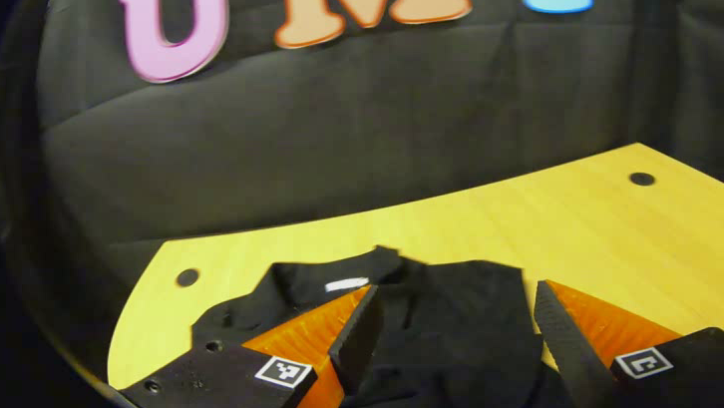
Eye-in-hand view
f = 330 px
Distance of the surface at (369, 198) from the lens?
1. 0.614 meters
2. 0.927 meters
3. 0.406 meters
1

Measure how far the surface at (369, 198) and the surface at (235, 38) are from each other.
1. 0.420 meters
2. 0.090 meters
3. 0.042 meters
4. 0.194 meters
1

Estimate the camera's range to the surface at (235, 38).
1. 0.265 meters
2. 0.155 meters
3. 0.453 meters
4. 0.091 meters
3

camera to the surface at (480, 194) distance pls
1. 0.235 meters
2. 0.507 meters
2

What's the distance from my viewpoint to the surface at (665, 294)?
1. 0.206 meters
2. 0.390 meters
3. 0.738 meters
1

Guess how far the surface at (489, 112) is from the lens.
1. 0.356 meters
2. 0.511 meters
2

